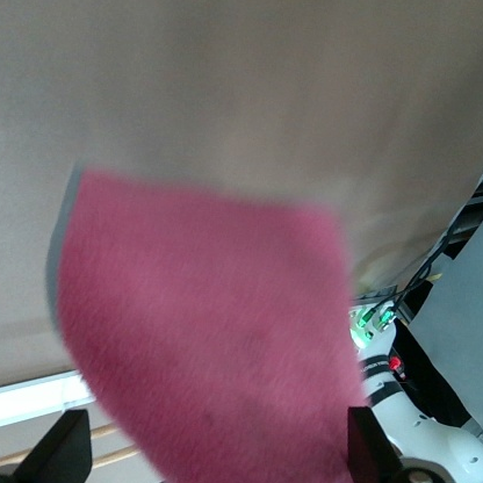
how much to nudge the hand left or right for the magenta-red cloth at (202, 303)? Left 0.8 cm
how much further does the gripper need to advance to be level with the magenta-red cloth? 1.8 cm
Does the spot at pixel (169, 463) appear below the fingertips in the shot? Yes
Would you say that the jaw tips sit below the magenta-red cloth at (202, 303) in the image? Yes
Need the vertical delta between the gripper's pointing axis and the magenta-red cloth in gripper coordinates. Up 3.7 cm
